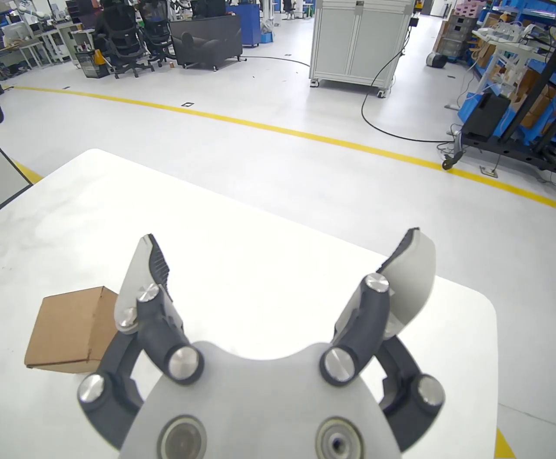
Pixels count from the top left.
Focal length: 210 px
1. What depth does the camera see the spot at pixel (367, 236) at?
Judging by eye, the spot at pixel (367, 236) is 109 centimetres from the camera.
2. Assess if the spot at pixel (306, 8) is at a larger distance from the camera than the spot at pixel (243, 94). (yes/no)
Yes
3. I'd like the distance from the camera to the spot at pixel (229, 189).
The spot at pixel (229, 189) has a depth from the camera of 136 centimetres.
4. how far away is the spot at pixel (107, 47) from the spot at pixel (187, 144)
From the spot at pixel (187, 144) to the spot at pixel (107, 47) it is 297 centimetres.
